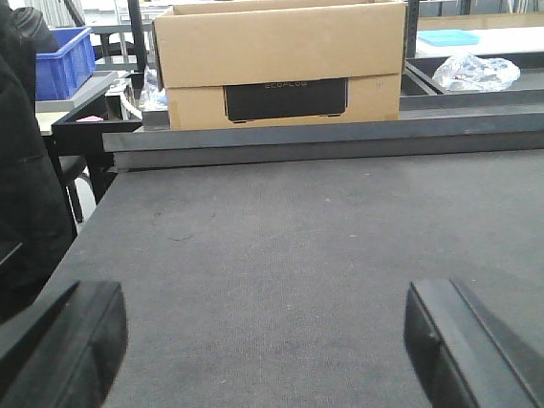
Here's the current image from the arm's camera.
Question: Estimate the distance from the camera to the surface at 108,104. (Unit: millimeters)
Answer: 1404

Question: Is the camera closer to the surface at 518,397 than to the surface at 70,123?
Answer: Yes.

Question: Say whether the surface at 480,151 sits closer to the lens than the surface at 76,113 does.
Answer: Yes.

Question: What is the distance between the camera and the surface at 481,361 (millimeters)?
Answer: 80

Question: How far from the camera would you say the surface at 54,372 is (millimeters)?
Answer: 79

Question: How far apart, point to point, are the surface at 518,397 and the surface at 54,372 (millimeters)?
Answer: 71

